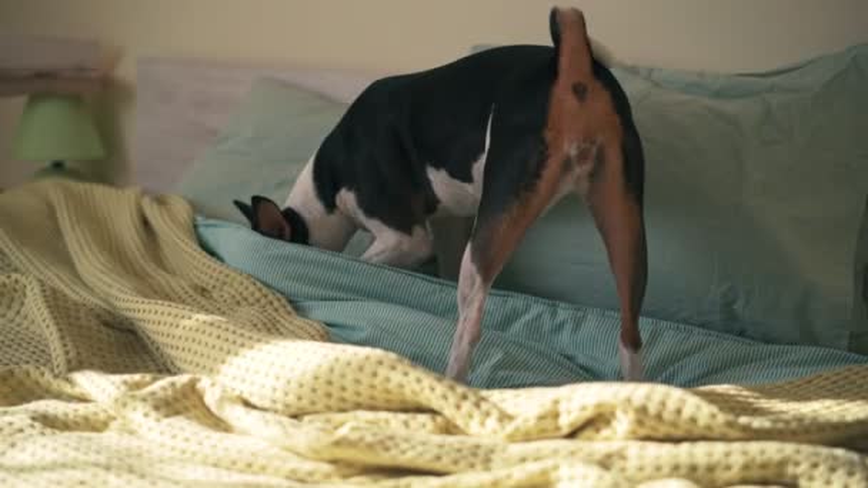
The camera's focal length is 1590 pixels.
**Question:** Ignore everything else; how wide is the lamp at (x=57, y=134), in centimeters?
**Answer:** Roughly 18cm

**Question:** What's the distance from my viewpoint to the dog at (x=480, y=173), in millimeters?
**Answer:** Roughly 2195mm

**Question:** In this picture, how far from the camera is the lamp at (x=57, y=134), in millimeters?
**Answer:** Roughly 3219mm

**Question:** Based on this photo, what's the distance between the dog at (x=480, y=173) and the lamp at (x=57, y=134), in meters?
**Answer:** Roughly 1.32m

